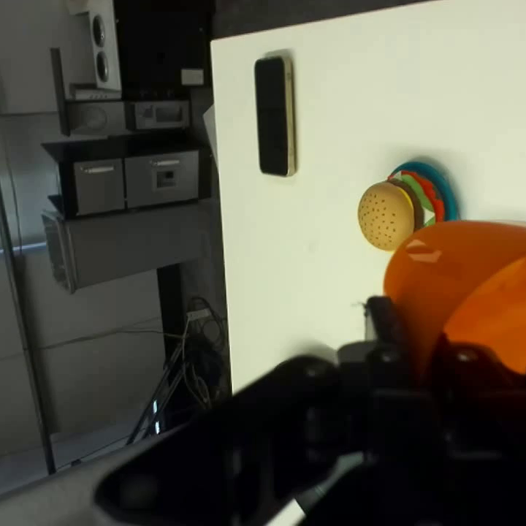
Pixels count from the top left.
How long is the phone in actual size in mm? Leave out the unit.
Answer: 143
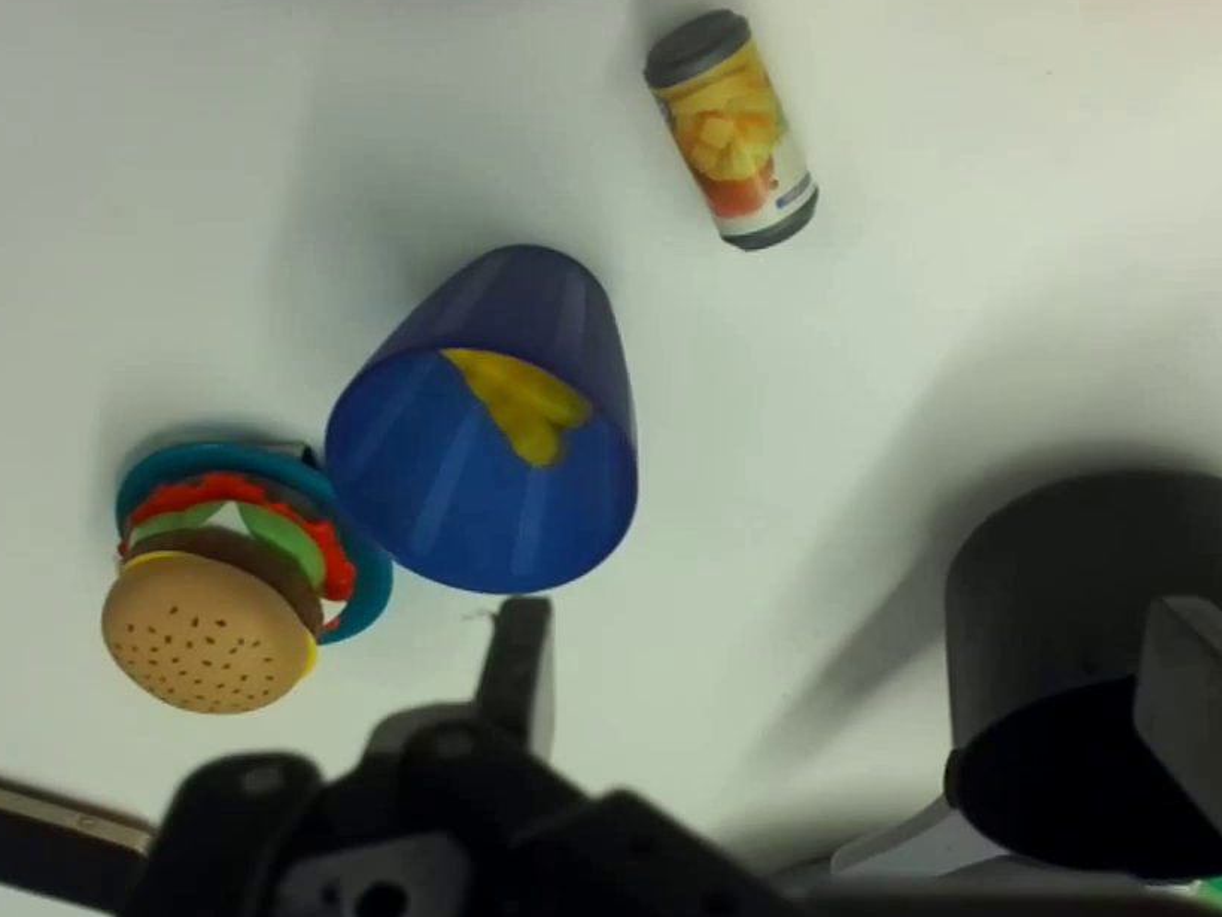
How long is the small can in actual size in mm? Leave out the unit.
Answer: 56
